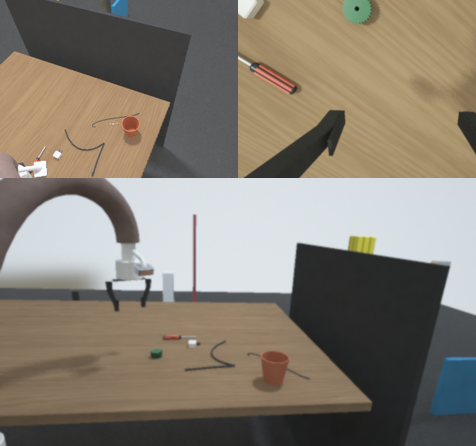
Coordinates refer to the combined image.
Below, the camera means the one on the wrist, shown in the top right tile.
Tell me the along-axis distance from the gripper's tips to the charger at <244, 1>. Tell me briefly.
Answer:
0.137 m in the pointing direction.
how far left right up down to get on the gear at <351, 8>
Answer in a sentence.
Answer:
Slide 0.056 m to the left and 0.077 m up.
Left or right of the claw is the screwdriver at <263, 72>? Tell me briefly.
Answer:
From what I can see, left.
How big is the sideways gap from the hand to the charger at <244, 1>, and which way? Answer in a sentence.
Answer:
My estimate is 0.193 m to the left.
